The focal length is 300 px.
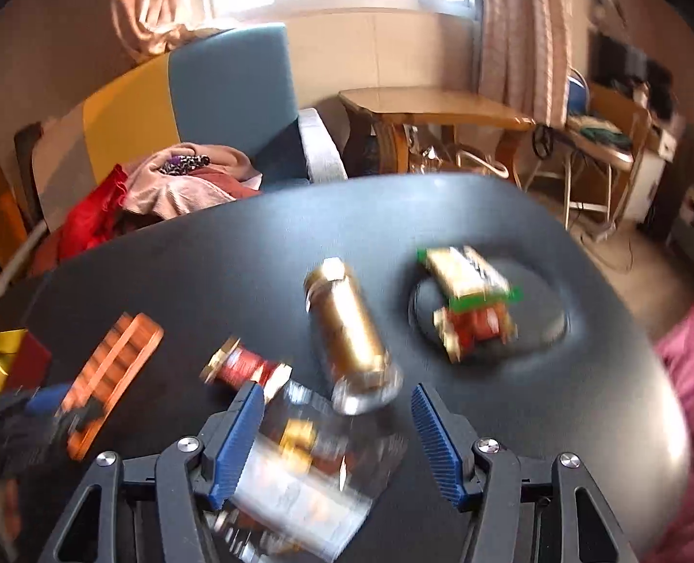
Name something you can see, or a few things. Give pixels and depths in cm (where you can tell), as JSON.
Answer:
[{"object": "clear bag", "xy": [309, 491]}, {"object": "green-edged packet", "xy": [468, 271], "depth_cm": 23.7}, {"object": "red packet", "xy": [246, 368], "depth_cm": 20.1}, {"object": "shallow black dish", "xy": [541, 317], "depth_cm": 23.4}, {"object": "jar", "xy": [350, 336], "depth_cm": 19.0}, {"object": "rack", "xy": [115, 365], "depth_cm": 17.5}]

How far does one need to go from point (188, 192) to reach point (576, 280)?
0.650 metres

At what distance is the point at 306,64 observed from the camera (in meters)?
0.951

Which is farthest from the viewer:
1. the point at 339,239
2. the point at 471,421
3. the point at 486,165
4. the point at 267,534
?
the point at 486,165

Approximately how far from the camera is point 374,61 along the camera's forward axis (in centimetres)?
98.2

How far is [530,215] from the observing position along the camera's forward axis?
1.169 feet

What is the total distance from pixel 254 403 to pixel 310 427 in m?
0.099

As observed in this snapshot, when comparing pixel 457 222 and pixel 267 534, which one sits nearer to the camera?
pixel 267 534

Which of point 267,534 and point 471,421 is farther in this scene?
point 471,421

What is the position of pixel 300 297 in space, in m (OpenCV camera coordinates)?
(-0.043, 0.015, 0.273)

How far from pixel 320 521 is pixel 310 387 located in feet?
0.323

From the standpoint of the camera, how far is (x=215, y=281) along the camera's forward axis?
11.82 inches

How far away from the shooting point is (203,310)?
0.888 feet

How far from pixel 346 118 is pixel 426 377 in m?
1.200

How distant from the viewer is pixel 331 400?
0.656ft

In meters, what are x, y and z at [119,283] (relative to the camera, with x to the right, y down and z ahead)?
(-0.308, -0.005, 0.319)

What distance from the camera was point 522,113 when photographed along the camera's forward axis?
29.97 inches

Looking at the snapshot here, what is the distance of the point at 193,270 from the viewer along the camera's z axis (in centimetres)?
31.8
